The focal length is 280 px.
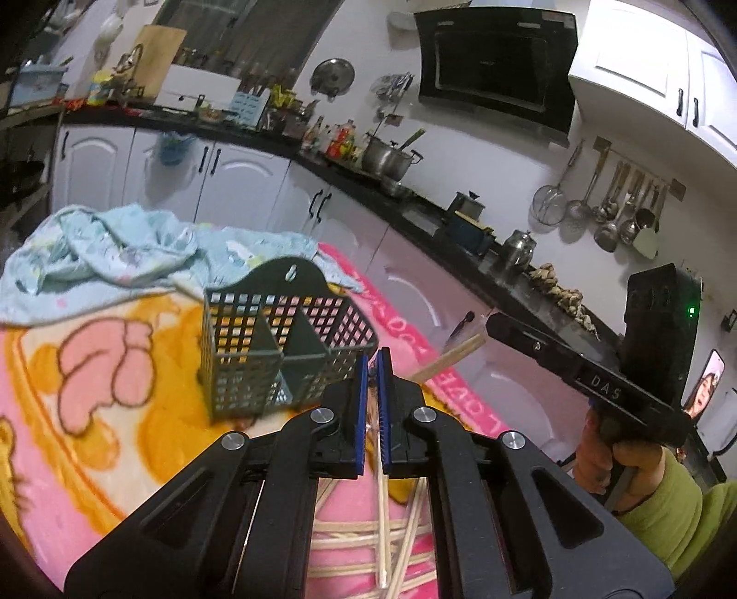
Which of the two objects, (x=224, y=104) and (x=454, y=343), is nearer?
(x=454, y=343)

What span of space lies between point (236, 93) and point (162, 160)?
31.29 inches

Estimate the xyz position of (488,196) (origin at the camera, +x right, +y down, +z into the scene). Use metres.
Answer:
(0.539, -0.432, 1.141)

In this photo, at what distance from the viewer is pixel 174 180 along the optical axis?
1.021 m

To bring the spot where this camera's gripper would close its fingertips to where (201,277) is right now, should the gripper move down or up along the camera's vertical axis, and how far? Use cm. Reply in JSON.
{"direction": "up", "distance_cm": 6.0}

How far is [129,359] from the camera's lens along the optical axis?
23.8cm

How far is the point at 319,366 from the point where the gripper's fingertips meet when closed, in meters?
0.161

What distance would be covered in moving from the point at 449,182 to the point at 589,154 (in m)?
0.707

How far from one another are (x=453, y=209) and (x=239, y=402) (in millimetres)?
1047

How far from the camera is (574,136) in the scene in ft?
2.644

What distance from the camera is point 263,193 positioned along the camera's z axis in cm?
133.2

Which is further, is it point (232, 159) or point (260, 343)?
point (232, 159)

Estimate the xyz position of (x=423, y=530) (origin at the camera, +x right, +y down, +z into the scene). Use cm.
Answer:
(5.8, 25.2, 21.9)

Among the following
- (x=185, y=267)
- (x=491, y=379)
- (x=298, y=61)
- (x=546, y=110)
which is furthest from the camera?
(x=298, y=61)

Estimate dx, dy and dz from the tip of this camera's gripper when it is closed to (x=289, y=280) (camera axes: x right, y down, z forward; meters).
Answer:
(-0.081, -0.048, 0.154)

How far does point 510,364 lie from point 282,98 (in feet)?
6.110

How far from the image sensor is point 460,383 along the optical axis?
51.6 cm

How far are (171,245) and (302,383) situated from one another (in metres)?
0.312

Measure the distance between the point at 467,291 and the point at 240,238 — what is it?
536 mm

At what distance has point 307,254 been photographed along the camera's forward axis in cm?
66.8

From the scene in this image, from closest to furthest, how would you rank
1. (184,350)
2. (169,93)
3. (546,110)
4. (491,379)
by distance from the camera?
(184,350) → (491,379) → (546,110) → (169,93)

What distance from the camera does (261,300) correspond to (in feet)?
0.910

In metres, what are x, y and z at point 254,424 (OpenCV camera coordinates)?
(-0.124, 0.142, 0.267)

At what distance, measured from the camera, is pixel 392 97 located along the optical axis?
1.568m

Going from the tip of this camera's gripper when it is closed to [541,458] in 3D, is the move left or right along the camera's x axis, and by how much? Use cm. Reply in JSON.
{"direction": "right", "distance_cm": 4.6}

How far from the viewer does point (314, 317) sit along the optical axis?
333mm

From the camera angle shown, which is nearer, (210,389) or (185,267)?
(210,389)
